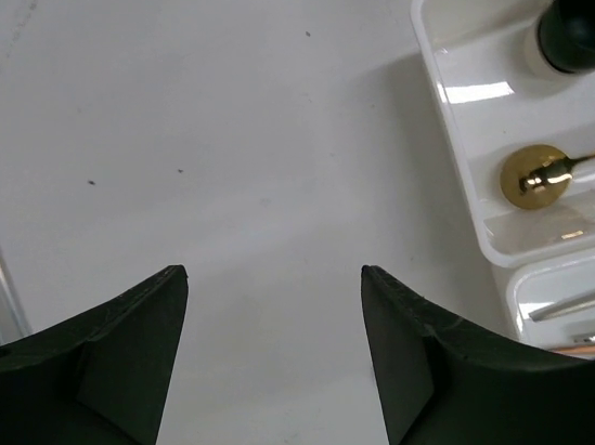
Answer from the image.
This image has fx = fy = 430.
I'm aiming for the gold spoon: left or right from here?

Right

Along the approach direction, how far must the gripper still advance to reach the gold spoon?

10.9 cm

